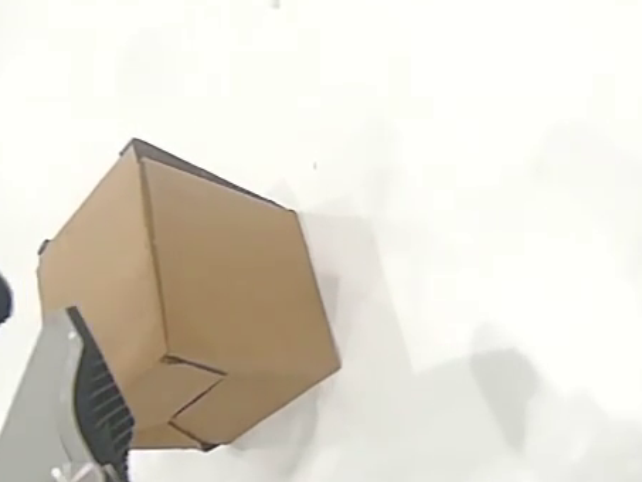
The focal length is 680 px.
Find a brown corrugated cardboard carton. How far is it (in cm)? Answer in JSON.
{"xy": [190, 277], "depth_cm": 24.1}
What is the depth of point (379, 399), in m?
0.260
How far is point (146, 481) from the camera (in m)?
0.337
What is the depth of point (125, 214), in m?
0.245
